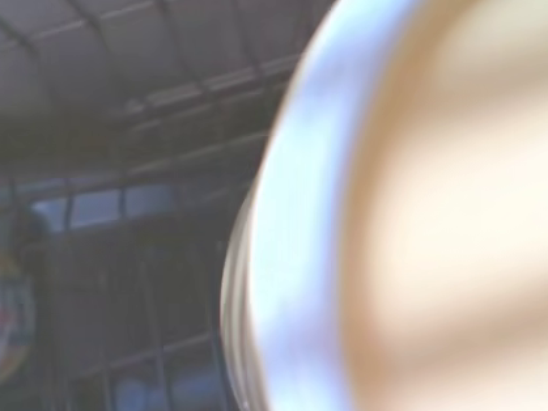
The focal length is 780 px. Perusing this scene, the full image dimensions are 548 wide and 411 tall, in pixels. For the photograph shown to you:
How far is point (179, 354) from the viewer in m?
0.475

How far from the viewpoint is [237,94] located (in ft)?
1.584

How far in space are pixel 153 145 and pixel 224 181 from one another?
0.048 metres

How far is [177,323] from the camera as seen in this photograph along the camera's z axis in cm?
48.0

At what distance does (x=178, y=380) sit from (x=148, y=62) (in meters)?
0.185

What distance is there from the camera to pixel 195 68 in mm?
459

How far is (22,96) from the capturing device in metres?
0.449

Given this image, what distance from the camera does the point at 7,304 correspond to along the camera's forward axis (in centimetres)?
46.0

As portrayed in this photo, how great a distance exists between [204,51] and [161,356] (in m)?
0.181

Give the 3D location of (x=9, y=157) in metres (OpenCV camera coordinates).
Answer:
(-0.159, -0.028, 0.498)

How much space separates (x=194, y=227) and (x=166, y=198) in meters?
0.025

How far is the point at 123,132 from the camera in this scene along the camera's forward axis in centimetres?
49.9

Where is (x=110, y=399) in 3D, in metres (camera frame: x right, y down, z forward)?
(-0.097, 0.116, 0.473)

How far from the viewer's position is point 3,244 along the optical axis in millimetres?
497

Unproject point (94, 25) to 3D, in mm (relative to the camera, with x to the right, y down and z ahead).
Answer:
(-87, -88, 401)

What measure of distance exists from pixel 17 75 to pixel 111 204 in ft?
0.333

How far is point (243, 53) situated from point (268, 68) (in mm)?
22

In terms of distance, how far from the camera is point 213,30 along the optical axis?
0.425 m
